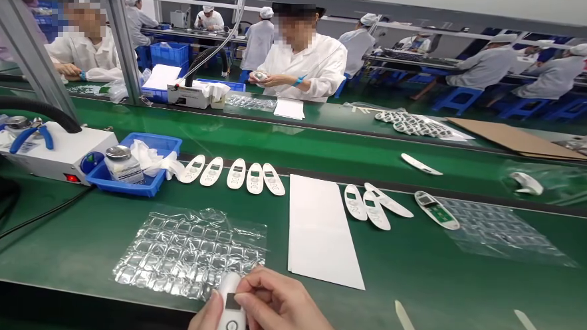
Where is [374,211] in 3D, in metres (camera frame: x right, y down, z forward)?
(0.167, 0.137, 0.566)

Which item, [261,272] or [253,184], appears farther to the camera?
[253,184]

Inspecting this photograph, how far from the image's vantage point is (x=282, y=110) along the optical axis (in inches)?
36.37

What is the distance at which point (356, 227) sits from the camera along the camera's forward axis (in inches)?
20.06

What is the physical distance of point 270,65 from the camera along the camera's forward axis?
3.580 feet

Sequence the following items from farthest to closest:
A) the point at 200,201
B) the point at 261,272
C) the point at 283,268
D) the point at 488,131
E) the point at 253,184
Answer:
the point at 488,131 > the point at 253,184 > the point at 200,201 > the point at 283,268 > the point at 261,272

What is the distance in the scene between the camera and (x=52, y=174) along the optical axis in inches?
11.69

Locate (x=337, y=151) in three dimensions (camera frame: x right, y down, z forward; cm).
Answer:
(14.8, -6.8, 85.5)

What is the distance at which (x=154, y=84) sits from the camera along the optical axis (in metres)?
0.705

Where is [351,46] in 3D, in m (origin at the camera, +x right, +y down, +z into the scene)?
(0.720, -2.053, 2.889)

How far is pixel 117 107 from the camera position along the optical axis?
65.0cm

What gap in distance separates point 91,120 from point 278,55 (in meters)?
1.272

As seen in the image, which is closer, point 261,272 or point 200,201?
point 261,272

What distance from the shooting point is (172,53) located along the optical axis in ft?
7.524

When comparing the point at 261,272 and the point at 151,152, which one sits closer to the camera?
the point at 261,272

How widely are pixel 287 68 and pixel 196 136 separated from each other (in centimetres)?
64.8

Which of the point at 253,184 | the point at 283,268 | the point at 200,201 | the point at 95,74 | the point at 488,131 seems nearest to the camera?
the point at 283,268

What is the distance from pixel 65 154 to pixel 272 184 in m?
0.445

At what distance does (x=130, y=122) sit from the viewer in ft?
3.553

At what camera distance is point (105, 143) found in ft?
1.106

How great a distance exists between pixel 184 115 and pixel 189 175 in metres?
0.481

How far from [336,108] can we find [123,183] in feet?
3.736

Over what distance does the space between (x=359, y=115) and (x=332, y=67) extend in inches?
13.06
